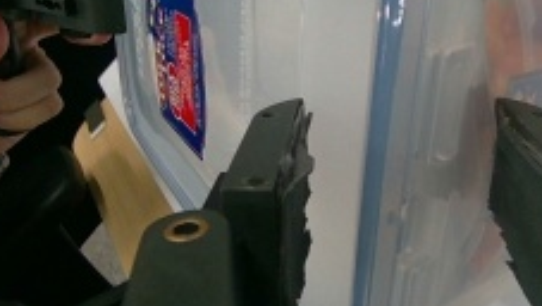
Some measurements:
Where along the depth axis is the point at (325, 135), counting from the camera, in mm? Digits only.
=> 102
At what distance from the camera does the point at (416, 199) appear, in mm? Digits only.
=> 92
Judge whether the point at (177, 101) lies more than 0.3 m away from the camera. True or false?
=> False.
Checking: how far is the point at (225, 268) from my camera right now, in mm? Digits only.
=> 63
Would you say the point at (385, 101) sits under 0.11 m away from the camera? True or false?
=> True.
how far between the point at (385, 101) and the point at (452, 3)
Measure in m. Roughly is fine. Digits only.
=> 0.02
